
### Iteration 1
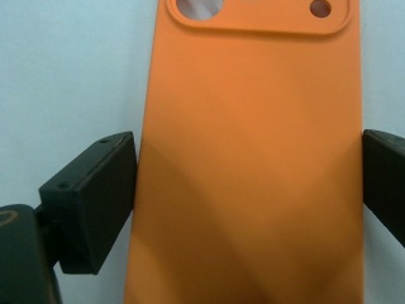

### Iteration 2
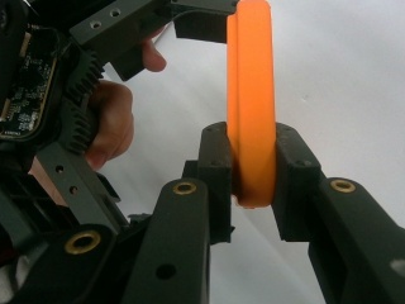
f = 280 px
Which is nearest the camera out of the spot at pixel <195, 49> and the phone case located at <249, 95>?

The nearer one is the phone case located at <249, 95>.

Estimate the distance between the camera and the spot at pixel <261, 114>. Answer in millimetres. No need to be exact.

About 77 mm from the camera.

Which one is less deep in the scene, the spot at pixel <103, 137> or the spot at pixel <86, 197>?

The spot at pixel <86, 197> sits closer.

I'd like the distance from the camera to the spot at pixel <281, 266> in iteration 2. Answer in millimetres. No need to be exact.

223 mm.

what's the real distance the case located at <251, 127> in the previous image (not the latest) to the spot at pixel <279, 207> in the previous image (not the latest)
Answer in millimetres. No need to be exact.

About 25 mm.

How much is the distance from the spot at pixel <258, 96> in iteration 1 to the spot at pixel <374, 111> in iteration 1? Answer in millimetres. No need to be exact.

Estimated: 49 mm.

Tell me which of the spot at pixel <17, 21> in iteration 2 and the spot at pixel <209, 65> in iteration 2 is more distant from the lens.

I think the spot at pixel <209, 65> in iteration 2.

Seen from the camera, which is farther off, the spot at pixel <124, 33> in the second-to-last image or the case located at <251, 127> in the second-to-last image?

The more distant is the spot at pixel <124, 33> in the second-to-last image.

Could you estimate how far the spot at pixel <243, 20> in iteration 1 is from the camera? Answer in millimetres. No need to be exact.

It's 87 mm away.

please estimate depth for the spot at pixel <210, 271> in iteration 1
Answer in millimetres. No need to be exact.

About 78 mm from the camera.

